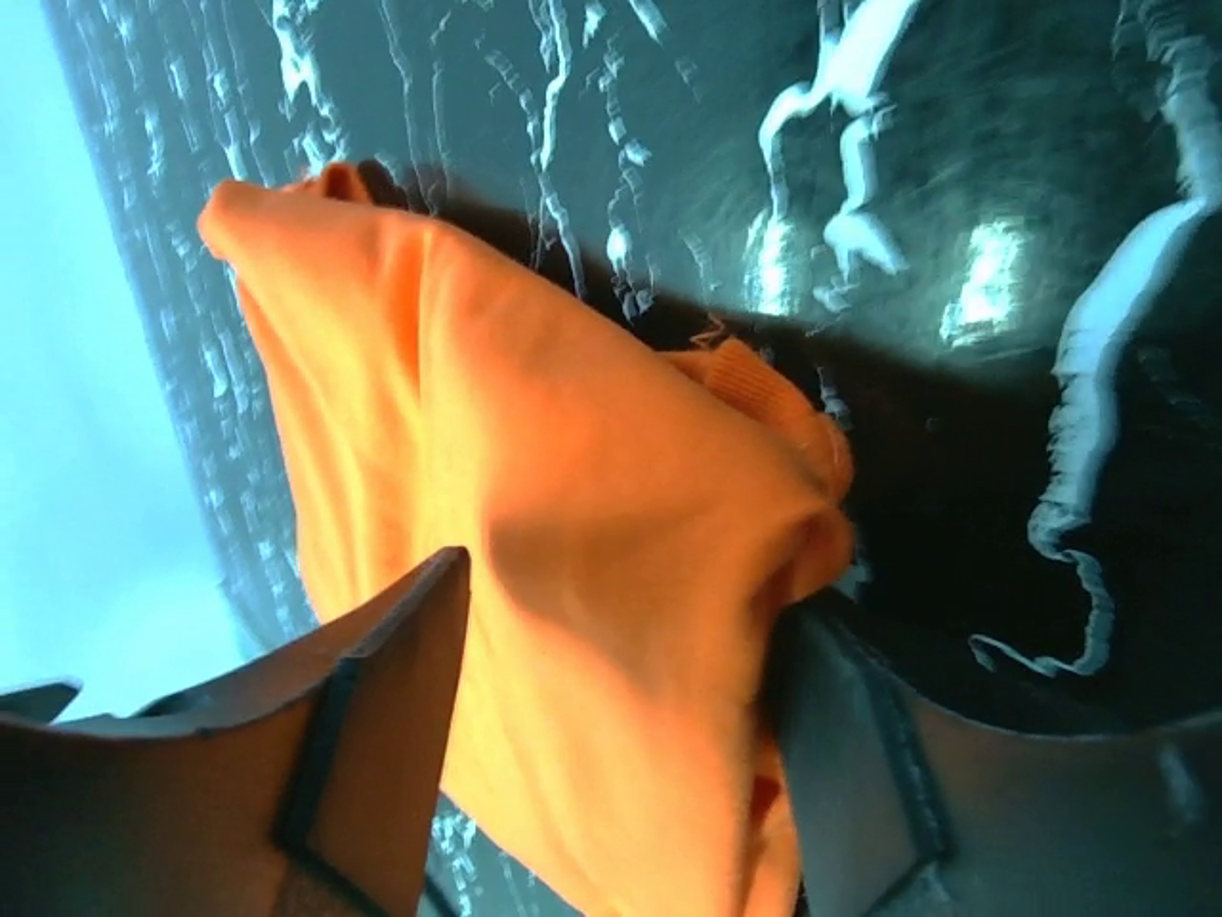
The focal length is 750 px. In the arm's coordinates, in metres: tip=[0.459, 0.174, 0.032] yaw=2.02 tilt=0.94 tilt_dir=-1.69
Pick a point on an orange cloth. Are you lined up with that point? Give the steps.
Orange cloth: pixel (638, 497)
Where the gripper would land if lowered vertically: (609, 564)
Offset right in the image ≈ 0.010 m
Offset up in the image ≈ 0.019 m
Image right, in the arm's axes = (cos(yaw), sin(yaw)) = (cos(2.02), sin(2.02)) = (-0.434, 0.901)
Image up, in the arm's axes = (-sin(yaw), cos(yaw)) = (-0.901, -0.434)
Move = offset right × image right + offset up × image up = 0.010 × (-0.434, 0.901) + 0.019 × (-0.901, -0.434) = (-0.021, 0.001) m
Target = tip + move = (0.459, 0.174) + (-0.021, 0.001) = (0.438, 0.175) m
Length of the move = √((-0.021)² + 0.001²) = 0.021 m
Lined up (within 0.02 m)? 0.021 ≥ 0.02, so no
